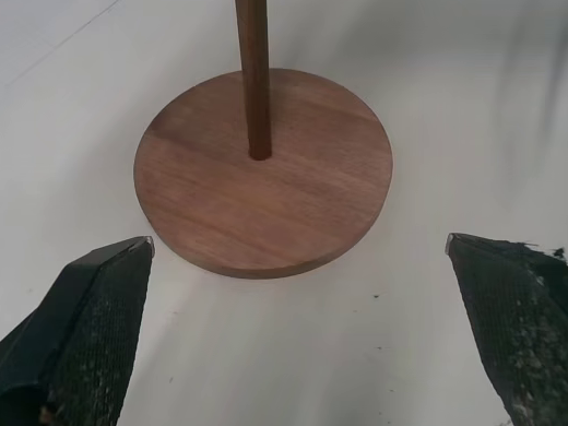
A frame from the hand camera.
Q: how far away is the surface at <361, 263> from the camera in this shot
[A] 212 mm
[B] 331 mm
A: A
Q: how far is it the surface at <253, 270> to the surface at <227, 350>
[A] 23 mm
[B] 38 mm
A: B
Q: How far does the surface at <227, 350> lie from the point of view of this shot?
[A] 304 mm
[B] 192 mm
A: B
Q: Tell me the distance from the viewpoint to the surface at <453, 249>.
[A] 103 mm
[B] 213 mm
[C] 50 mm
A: A
